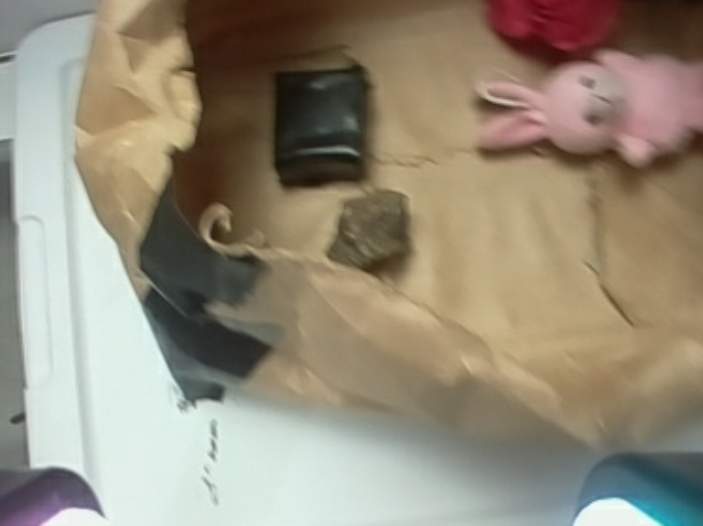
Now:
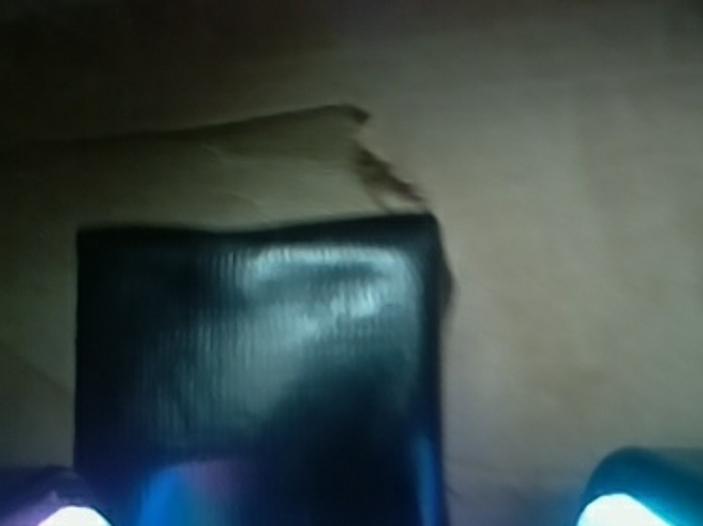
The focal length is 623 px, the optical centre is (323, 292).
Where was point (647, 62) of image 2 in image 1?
[452, 27]
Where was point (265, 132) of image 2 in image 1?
[320, 57]
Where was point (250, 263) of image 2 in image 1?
[314, 84]
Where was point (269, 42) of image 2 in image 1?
[321, 28]
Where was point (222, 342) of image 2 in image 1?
[307, 103]
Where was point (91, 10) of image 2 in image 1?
[265, 20]
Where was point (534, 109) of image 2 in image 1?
[410, 46]
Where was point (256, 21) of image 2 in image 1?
[316, 22]
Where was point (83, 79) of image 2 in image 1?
[262, 42]
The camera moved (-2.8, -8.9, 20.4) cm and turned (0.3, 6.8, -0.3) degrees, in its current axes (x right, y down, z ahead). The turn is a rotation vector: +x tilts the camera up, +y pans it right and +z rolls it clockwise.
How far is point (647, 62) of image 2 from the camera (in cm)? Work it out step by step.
In image 1: (452, 27)
Lens distortion: too large to triangulate
Estimated depth ≈ 10.3 cm
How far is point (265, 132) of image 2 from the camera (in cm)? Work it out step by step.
In image 1: (320, 57)
Lens distortion: small
With the camera's turn undone = (320, 57) rotated by (-0.3, -6.8, 0.3) degrees = (247, 59)
Parallax in y = 59 - 132 = -73 px
Pixels from centre = 59 - 292 = -233 px
Depth = (focal length × move down - pixels from centre × move ahead) / parallax = (623 × (-8.9) - (-233) × 20.4) / (-73) = (-5544.7 - (-4753.2)) / (-73) = -791.5 / (-73) = 10.8 cm
